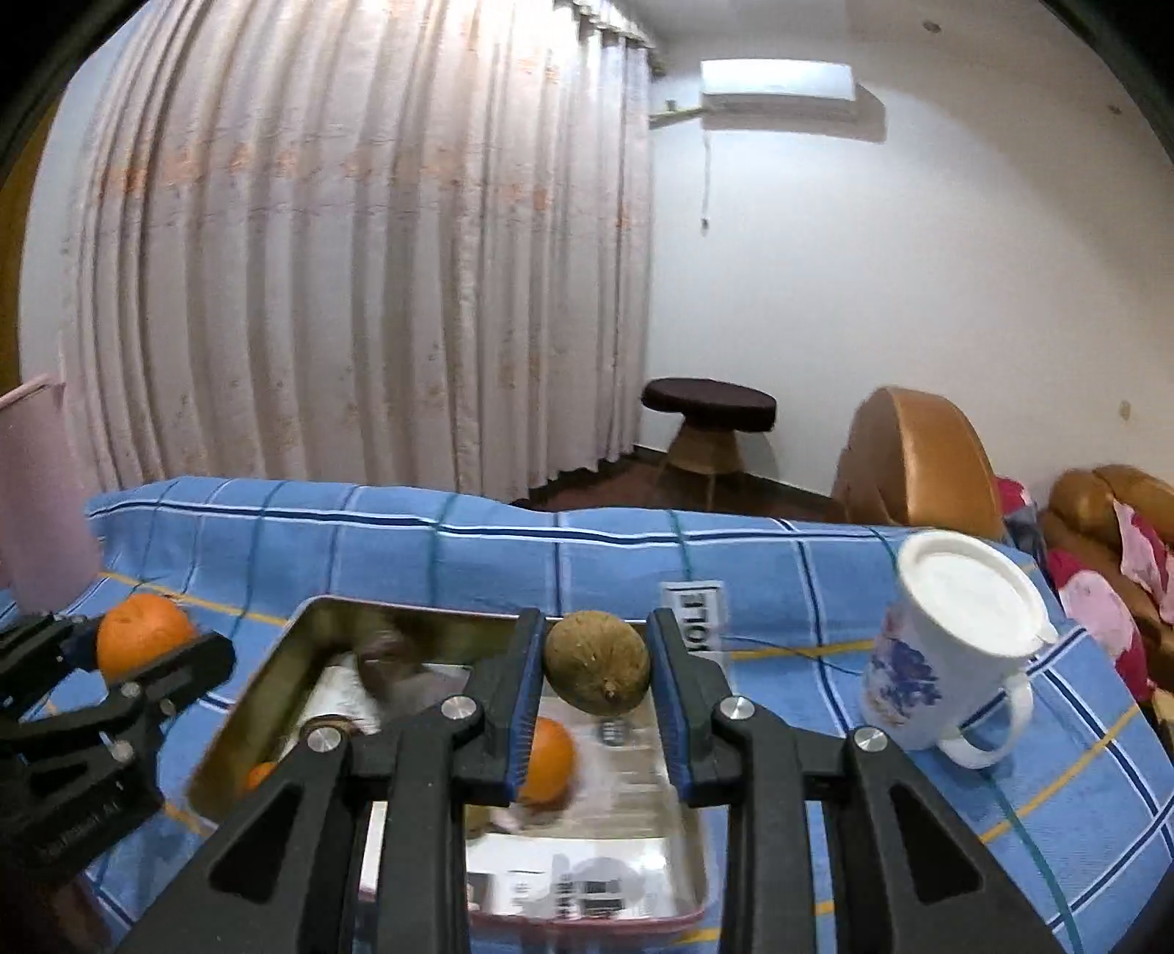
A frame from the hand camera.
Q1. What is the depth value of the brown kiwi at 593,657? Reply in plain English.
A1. About 4.1 in.

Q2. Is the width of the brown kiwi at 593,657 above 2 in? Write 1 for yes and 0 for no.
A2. 0

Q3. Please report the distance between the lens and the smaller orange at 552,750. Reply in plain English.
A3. Its depth is about 6.5 in.

